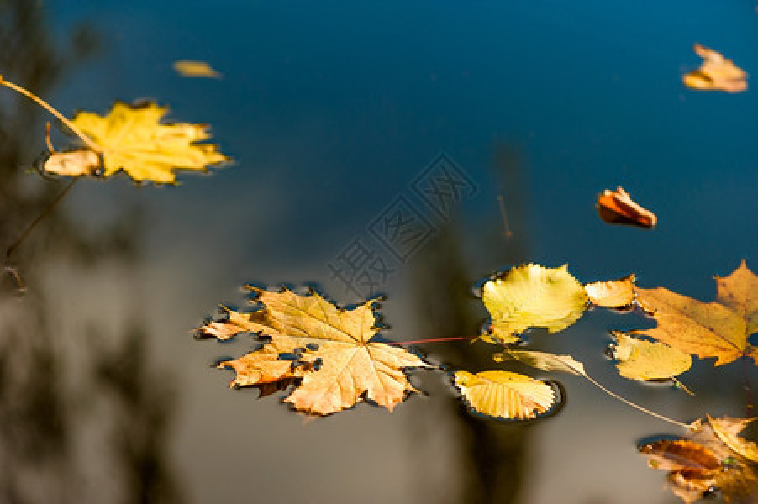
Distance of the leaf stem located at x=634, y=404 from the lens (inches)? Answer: Somewhere near 22.8 in.
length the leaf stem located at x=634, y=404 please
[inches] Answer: Around 2.4 in long.
